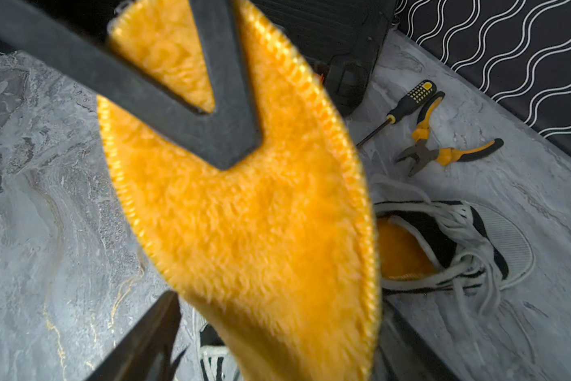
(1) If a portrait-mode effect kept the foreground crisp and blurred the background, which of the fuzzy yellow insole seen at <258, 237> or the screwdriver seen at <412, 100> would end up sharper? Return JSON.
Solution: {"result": "the fuzzy yellow insole"}
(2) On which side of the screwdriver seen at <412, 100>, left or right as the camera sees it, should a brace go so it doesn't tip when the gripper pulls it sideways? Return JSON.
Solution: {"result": "left"}
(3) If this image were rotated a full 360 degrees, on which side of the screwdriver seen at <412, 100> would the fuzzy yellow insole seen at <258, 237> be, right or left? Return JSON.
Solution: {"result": "left"}
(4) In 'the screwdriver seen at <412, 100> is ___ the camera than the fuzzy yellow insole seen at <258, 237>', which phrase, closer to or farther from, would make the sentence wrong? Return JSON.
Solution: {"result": "closer to"}
